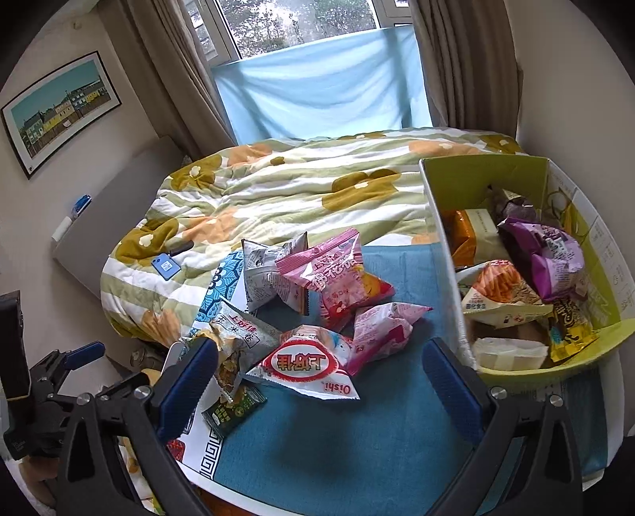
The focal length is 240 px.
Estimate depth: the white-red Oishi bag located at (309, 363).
22.3 centimetres

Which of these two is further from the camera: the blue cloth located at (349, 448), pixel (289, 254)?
pixel (289, 254)

